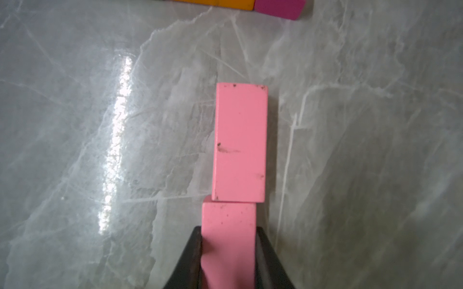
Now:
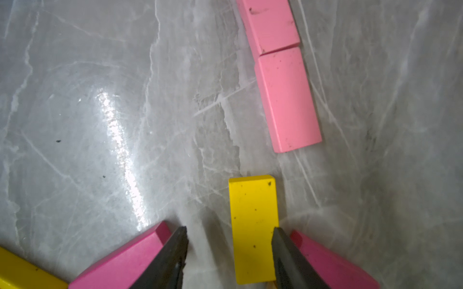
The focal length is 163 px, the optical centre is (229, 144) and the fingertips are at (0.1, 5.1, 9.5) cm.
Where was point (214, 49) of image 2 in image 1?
[176, 139]
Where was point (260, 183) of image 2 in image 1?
out of view
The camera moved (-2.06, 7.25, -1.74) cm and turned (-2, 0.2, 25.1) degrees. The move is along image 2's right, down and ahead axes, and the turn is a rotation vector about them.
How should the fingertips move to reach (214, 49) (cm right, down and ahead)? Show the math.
Match in image 1: (176, 139)
Lens distortion: small
Corrected for the turn = (176, 139) rotated by (2, -0.2, -25.1) degrees = (177, 157)
Shift in y = 157 - 49 = 108 px
Pixels from centre = 157 - 144 = 13 px
Depth = (focal length · move down - pixels from centre · move ahead) / shift = (163 · 7.25 - 13 · (-1.74)) / 108 = (1181.75 - (-22.62)) / 108 = 1204.37 / 108 = 11.2 cm
Right of the camera ≈ -1.1 cm
Down from the camera ≈ -6.1 cm
Offset = (right, down, depth) - fingertips = (-1.1, -6.1, 11.2) - (0.1, 5.1, 9.5) = (-1.2, -11.2, 1.7) cm
Would the fingertips close on that exact spot? no
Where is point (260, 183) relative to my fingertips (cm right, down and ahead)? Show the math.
Match in image 1: out of view, so can't triangulate
Depth by eye ≈ 10.2 cm
Right of the camera = (x - centre x) · depth / focal length = (260 - 229) · 10.2 / 163 = 1.9 cm
Down from the camera = (y - centre y) · depth / focal length = (183 - 144) · 10.2 / 163 = 2.4 cm
Offset = (right, down, depth) - fingertips = (1.9, 2.4, 10.2) - (0.1, 5.1, 9.5) = (1.8, -2.7, 0.7) cm
Would the fingertips close on that exact spot? no
